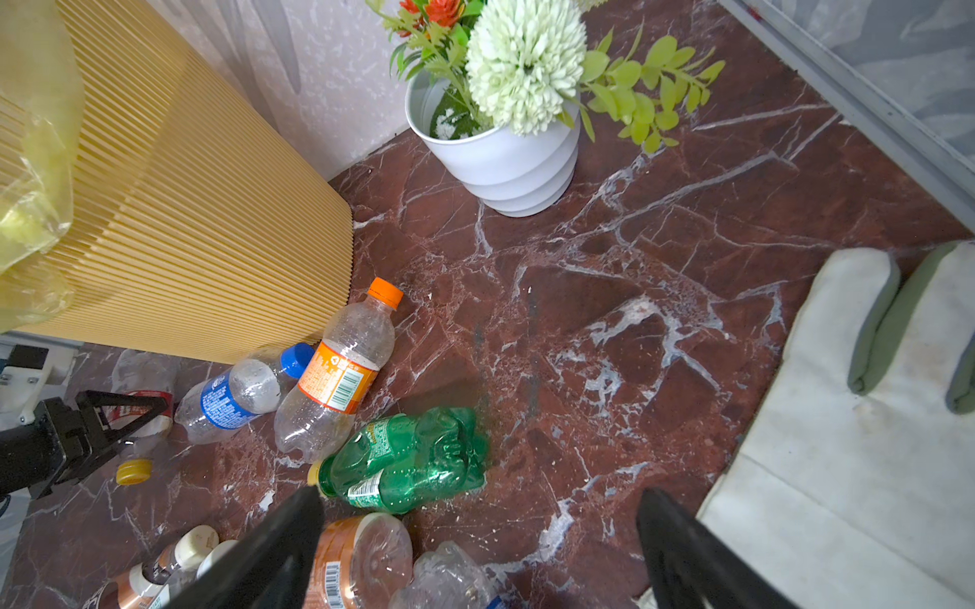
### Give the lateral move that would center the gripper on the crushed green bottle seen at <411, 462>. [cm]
left by 4.2 cm

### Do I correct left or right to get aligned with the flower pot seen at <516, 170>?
right

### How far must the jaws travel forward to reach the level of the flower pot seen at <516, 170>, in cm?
roughly 20.4 cm

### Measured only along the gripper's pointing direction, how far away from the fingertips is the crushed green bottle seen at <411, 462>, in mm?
roughly 107 mm

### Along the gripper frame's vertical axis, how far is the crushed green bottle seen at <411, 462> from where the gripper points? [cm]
down by 11.0 cm

